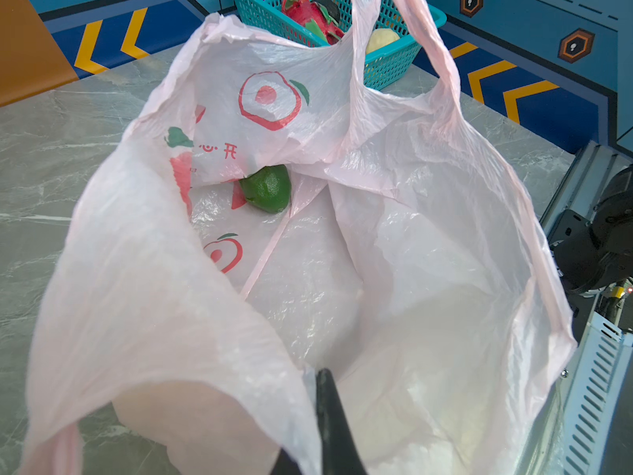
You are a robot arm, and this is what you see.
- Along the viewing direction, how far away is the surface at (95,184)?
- 0.095 m
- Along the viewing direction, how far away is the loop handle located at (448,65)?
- 0.161 m
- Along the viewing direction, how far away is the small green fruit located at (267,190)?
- 0.318 m
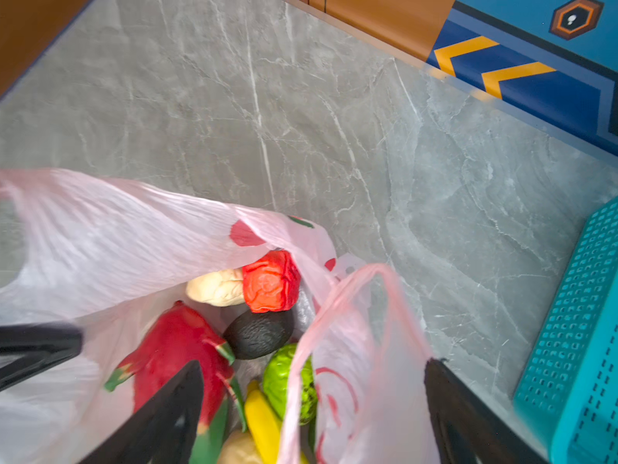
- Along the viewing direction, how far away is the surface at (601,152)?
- 0.392 m
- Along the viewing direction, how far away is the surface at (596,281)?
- 0.275 m
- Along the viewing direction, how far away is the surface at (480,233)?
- 0.360 m
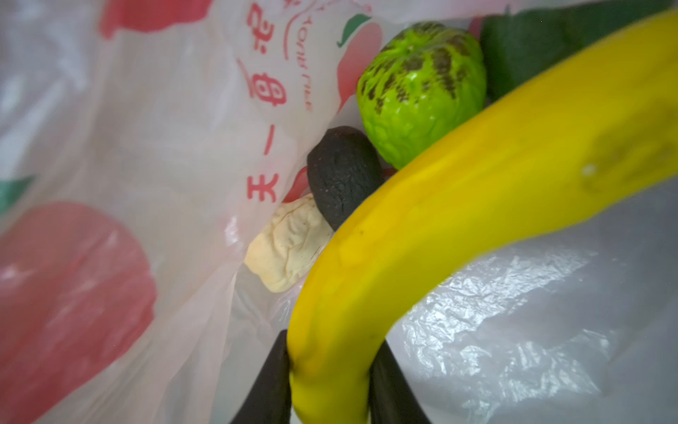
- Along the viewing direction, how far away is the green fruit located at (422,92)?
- 0.109 m
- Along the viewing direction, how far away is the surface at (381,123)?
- 0.124 m
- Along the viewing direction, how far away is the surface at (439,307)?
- 0.174 m
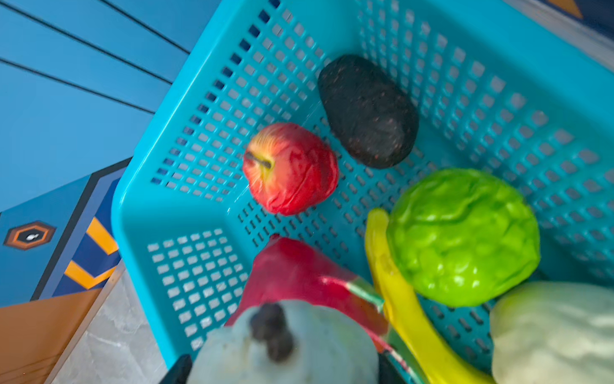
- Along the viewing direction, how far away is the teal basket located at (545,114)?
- 0.123 m
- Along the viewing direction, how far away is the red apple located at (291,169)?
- 0.197 m
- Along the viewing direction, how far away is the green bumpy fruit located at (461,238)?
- 0.147 m
